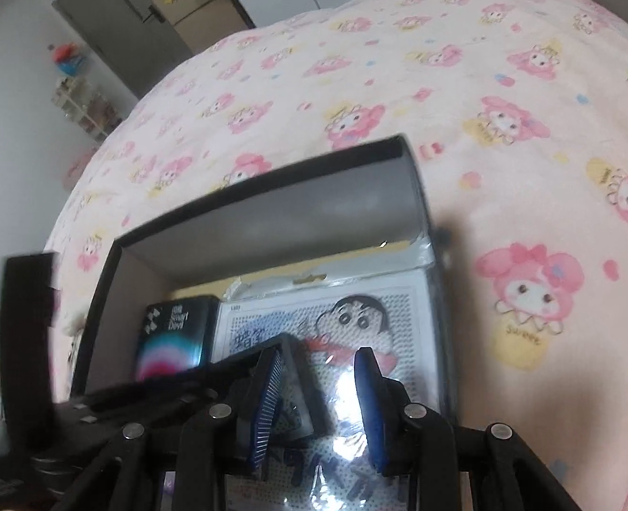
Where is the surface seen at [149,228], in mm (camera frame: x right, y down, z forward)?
(-159, -29, 254)

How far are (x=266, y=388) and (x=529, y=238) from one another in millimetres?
217

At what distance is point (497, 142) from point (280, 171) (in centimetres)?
21.9

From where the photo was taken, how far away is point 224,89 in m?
0.594

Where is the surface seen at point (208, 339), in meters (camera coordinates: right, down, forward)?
(-0.090, 0.070, 0.233)

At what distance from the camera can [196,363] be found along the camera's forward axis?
22.1 centimetres

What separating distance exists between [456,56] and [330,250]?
1.227ft

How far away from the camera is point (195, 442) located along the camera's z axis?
0.201 ft

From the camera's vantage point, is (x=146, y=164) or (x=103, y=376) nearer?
(x=103, y=376)

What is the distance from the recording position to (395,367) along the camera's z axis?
0.161 metres

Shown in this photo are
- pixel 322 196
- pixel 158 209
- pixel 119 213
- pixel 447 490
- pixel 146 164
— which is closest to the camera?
pixel 447 490

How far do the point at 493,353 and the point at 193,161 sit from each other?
49.5 cm

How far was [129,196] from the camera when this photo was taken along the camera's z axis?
52.5cm

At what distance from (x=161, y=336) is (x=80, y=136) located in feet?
8.572

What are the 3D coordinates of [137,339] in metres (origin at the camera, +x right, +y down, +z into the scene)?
(-0.193, 0.087, 0.268)

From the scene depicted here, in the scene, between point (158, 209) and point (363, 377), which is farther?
point (158, 209)

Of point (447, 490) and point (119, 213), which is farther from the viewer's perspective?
point (119, 213)

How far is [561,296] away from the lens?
15.5cm

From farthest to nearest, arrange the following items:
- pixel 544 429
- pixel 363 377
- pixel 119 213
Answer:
1. pixel 119 213
2. pixel 544 429
3. pixel 363 377

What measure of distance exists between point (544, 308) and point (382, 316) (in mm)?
120

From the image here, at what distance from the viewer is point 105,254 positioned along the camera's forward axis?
0.451 m

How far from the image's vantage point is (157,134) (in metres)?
0.651

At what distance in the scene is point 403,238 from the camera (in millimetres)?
244
